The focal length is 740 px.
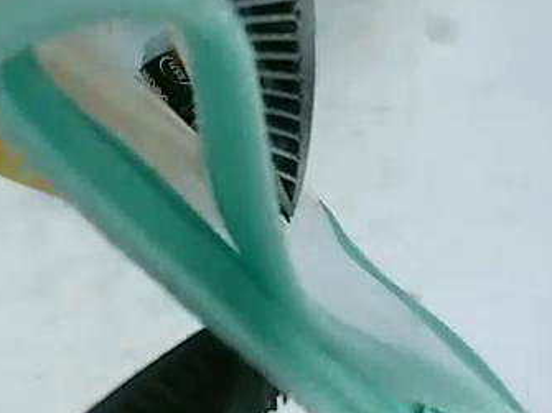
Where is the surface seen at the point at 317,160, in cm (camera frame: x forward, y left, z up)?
(33.3, -1.9, 2.1)

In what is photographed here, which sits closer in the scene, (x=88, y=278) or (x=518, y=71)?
(x=88, y=278)

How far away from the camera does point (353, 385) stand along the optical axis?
0.371 ft

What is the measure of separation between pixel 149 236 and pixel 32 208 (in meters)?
0.20

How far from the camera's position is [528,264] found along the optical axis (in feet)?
1.34

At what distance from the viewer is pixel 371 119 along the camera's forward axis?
34.2 cm

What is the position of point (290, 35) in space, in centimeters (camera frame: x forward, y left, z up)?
(12.5, -0.3, 2.9)

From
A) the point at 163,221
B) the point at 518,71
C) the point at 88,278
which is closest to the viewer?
the point at 163,221

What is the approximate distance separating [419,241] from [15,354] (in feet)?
0.63

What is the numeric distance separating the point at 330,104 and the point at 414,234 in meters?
0.08

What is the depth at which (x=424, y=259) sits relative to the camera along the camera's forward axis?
374 millimetres

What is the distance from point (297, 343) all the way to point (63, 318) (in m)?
0.21

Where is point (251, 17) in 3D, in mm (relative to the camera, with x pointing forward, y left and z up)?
(123, 4, 31)

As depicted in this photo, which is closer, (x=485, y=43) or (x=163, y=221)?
(x=163, y=221)

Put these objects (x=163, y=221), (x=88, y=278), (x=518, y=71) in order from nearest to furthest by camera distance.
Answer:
(x=163, y=221), (x=88, y=278), (x=518, y=71)

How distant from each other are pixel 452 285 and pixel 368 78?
123 millimetres

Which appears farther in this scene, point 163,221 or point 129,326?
point 129,326

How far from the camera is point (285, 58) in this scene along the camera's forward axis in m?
0.13

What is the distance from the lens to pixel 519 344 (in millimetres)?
419

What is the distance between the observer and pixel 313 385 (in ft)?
0.36

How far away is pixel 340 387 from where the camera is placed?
0.11 m

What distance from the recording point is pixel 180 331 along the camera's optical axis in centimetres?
32.2

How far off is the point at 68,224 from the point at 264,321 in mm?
202
